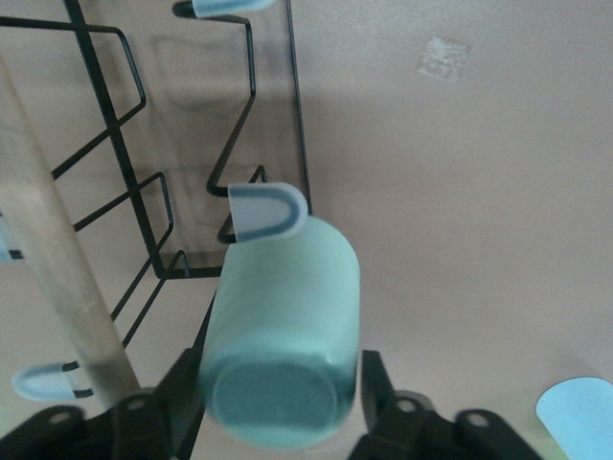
Query: In the wrist image, what vertical offset does the light blue cup @ (280,356) have from the end effector's pointing axis, in mm?
Result: 23 millimetres up
